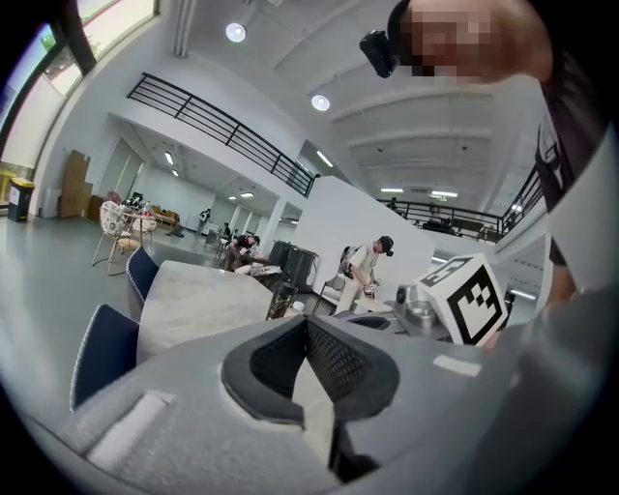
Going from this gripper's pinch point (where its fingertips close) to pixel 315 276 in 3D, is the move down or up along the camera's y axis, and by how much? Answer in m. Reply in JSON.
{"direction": "down", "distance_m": 0.769}

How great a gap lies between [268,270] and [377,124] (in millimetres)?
5983

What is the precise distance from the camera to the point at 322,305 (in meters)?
3.160

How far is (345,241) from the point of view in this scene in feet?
11.551

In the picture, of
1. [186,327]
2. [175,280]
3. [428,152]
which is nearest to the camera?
[186,327]

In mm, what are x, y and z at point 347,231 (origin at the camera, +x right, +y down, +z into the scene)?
(1013, -341, 3546)

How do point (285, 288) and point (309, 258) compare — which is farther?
point (309, 258)

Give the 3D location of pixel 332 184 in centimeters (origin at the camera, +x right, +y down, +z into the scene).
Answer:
(78.4, -189.8, 429.9)

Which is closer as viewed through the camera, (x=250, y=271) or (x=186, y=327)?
(x=186, y=327)

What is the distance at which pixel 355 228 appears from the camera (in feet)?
11.254

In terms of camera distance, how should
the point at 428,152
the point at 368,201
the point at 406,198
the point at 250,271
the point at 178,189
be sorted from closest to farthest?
the point at 250,271
the point at 368,201
the point at 428,152
the point at 178,189
the point at 406,198

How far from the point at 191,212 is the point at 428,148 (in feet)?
35.637

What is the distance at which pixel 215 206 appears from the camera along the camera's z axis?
6893mm

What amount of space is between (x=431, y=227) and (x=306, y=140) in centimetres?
542.8

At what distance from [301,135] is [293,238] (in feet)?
11.978

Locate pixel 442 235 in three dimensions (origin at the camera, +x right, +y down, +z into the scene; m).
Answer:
(3.713, -0.269, 3.155)

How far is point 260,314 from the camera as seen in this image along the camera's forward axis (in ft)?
2.020

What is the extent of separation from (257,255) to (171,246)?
10.263 ft

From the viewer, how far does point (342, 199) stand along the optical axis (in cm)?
388.4

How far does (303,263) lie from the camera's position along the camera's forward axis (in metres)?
3.402

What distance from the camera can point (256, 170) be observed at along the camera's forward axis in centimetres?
367.7

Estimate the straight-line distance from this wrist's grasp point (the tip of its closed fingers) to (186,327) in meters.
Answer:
0.487

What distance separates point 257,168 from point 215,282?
386.1 centimetres

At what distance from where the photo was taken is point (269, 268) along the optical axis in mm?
1752

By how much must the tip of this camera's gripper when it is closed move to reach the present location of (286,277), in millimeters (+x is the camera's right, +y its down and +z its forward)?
(-496, 741, 3352)

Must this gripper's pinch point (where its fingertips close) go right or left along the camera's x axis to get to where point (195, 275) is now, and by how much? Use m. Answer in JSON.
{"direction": "left", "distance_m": 0.632}
